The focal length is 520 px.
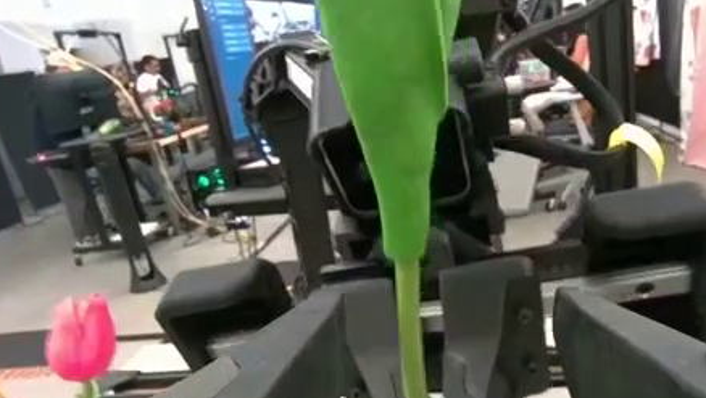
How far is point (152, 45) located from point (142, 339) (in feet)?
12.219

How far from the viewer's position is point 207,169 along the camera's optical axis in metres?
5.005

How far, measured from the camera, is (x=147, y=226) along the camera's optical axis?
4.301 metres

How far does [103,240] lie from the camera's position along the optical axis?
14.408 feet

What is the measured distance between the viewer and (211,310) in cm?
19.1

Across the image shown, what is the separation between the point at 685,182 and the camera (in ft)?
0.501

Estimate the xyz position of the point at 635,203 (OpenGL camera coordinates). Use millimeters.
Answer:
(86, -1, -151)

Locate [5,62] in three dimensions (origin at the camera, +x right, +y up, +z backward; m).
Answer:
(-3.275, 1.291, -5.323)

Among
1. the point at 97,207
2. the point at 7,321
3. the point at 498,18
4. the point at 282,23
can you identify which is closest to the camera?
the point at 498,18

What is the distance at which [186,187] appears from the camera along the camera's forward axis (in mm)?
4960

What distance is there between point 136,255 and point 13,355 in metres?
0.948

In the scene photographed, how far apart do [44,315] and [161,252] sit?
977 mm

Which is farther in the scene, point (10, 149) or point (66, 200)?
point (10, 149)

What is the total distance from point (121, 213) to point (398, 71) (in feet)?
12.897

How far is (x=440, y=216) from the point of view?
0.178 m

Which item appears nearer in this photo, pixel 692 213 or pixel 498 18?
pixel 692 213

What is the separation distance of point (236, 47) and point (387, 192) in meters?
1.219

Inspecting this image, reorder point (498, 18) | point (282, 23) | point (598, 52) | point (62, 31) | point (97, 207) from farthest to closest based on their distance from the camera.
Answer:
1. point (62, 31)
2. point (97, 207)
3. point (282, 23)
4. point (598, 52)
5. point (498, 18)

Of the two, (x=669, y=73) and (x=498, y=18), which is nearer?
(x=498, y=18)

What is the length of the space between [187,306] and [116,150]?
3974 millimetres

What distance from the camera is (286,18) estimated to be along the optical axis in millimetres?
1423

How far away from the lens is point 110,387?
2.564ft

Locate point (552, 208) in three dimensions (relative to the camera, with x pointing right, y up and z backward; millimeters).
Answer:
(1435, -68, -3643)
